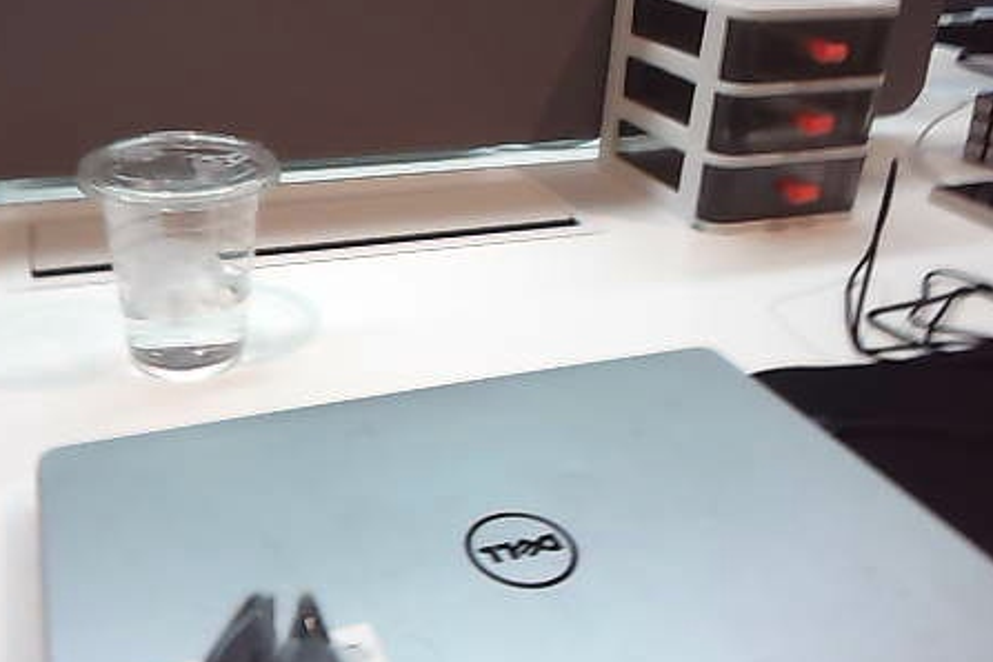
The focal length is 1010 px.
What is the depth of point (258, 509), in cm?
37.3
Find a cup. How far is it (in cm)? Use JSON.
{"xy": [176, 194], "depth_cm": 45.7}
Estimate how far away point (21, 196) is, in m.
0.734
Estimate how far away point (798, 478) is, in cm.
40.7
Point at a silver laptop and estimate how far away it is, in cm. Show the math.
Pixel: (607, 560)
Opposite edges: (43, 556), (983, 556)
Apparent size = 983 - 43 = 940 px
Real size: about 33.4 cm
Depth = focal length * real size / apparent size = 1010 * 33.4 / 940 = 35.9 cm
